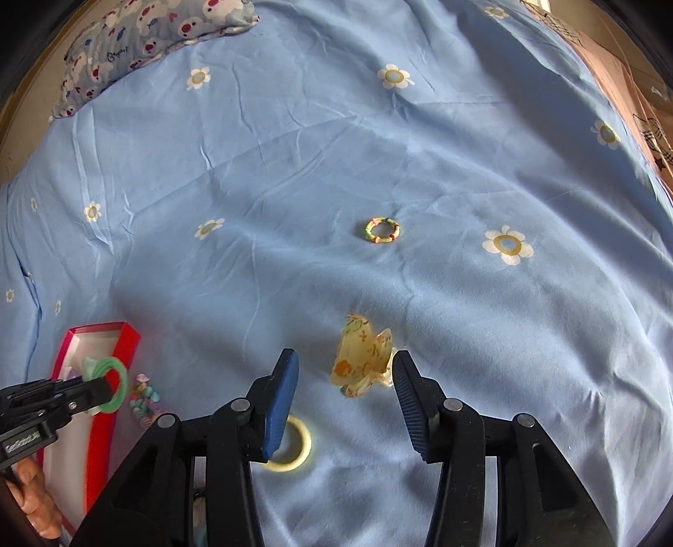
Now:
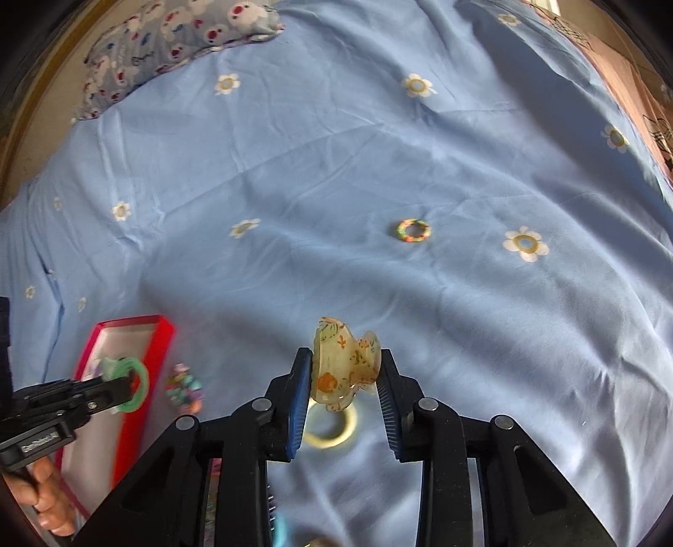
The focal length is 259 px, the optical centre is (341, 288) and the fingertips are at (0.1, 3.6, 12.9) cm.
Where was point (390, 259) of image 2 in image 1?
[355, 263]
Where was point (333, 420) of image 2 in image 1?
[288, 442]
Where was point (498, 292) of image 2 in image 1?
[475, 300]
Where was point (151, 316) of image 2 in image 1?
[118, 322]
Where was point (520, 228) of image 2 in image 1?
[502, 227]
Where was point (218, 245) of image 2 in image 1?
[183, 246]
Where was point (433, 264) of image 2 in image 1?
[403, 267]
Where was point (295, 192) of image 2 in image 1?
[262, 189]
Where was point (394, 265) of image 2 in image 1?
[358, 269]
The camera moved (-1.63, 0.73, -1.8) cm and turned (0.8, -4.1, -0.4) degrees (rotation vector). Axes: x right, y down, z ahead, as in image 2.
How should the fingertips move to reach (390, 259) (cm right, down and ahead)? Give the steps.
Same point in image 1: (355, 263)
Lens distortion: too large to triangulate
Estimated depth ~ 21.0 cm
Right of the camera = (x - centre x) * depth / focal length = (390 - 341) * 21.0 / 259 = 4.0 cm
Down from the camera = (y - centre y) * depth / focal length = (259 - 288) * 21.0 / 259 = -2.4 cm
From the fingertips = (right, down, depth) - fingertips = (4.0, -2.4, 21.0) - (0.1, 3.6, 12.9) = (3.9, -6.0, 8.1) cm
Is that point where the fingertips would close? no
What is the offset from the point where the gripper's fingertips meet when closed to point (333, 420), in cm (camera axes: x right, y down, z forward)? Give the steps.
Same point in image 1: (288, 442)
Lens distortion: too large to triangulate
Estimated depth ~ 14.3 cm
Right of the camera ~ -0.5 cm
Down from the camera ~ 8.1 cm
From the fingertips = (right, down, depth) - fingertips = (-0.5, 8.1, 14.3) - (0.1, 3.6, 12.9) = (-0.6, 4.5, 1.4) cm
Is that point where the fingertips would close? no
